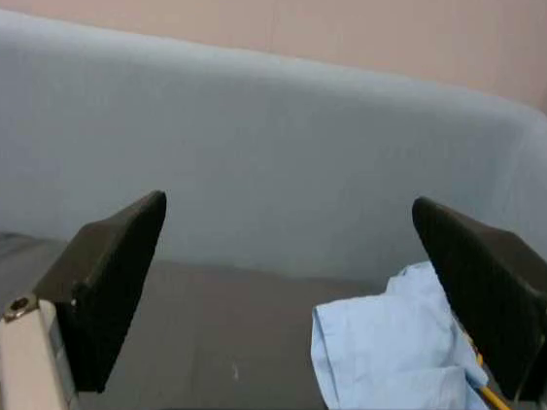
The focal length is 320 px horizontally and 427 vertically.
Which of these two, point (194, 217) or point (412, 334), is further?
point (194, 217)

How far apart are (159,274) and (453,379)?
54.2cm

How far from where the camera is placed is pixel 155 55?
65.8 cm

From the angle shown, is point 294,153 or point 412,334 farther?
point 294,153

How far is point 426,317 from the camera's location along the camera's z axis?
48.5 centimetres

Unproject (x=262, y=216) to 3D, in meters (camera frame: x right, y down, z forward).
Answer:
(-0.026, 0.020, 0.737)

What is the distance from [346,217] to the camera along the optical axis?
747 mm

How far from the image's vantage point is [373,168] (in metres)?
0.721

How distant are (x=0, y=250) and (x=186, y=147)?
0.418 m

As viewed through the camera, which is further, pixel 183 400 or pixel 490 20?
pixel 490 20

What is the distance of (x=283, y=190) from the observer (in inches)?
28.53

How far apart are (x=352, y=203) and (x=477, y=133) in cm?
29.7

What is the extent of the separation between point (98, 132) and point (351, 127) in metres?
0.559

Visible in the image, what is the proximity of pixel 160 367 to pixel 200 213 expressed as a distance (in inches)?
12.19

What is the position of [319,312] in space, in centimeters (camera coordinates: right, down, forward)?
(7.5, 13.4, 52.6)

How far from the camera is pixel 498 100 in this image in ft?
2.357

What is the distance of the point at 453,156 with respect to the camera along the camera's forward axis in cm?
72.2

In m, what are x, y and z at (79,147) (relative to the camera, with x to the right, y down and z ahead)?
(-0.436, -0.097, 0.685)

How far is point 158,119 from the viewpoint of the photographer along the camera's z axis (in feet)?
2.233

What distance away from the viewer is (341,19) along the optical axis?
0.723 meters

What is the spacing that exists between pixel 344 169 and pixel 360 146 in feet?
0.172
